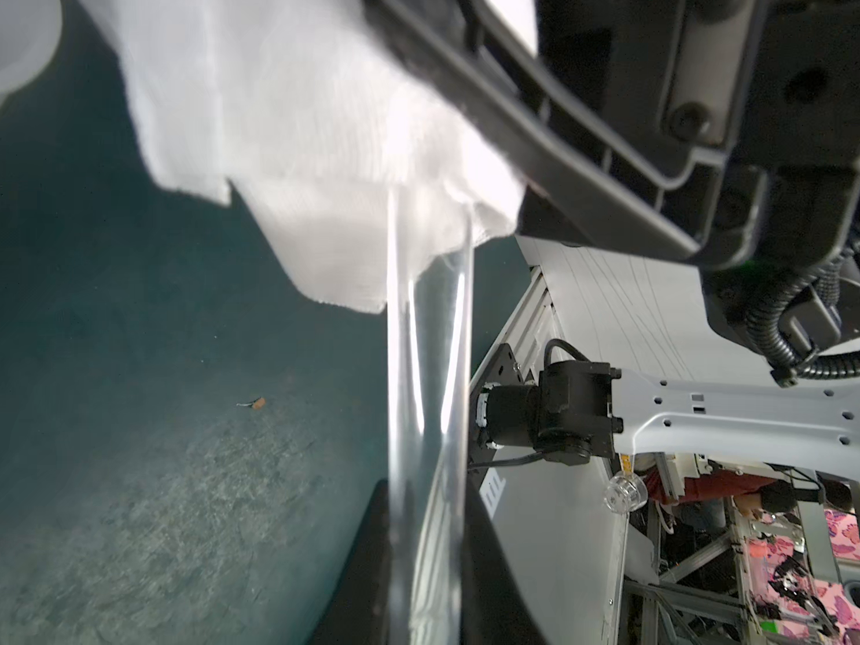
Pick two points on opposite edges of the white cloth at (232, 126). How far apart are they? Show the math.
Actual size ~ 3.5 cm
Opposite edges: (156, 182), (369, 28)
Apparent size = sqrt((369 - 156)**2 + (182 - 28)**2) = 263 px
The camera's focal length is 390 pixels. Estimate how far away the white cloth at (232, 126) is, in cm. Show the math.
Depth = focal length * actual size / apparent size = 390 * 3.5 / 263 = 5.2 cm
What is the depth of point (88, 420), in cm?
18.9
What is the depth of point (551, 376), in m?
0.393
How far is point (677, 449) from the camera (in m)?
0.334
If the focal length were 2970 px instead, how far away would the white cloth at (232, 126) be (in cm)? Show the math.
Depth = focal length * actual size / apparent size = 2970 * 3.5 / 263 = 39.5 cm
